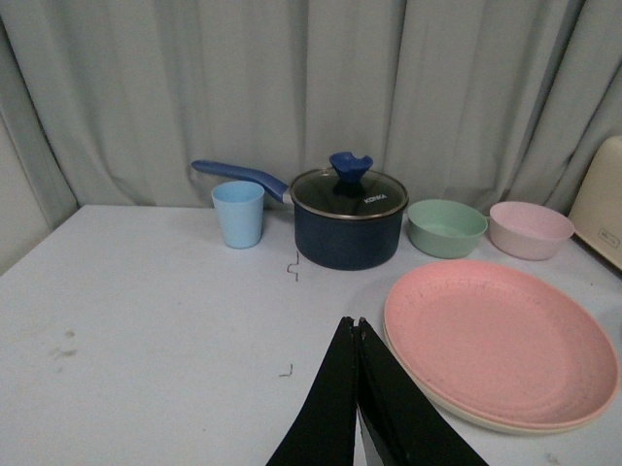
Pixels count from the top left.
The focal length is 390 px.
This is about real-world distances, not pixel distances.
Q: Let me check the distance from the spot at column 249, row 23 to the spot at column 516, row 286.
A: Approximately 48 cm
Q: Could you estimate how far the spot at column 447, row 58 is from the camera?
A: Approximately 52 cm
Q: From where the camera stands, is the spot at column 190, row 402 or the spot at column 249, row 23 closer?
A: The spot at column 190, row 402
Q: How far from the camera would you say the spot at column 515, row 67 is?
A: Approximately 54 cm
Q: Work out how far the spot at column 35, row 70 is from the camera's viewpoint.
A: Approximately 54 cm
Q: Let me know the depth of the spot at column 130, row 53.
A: Approximately 52 cm
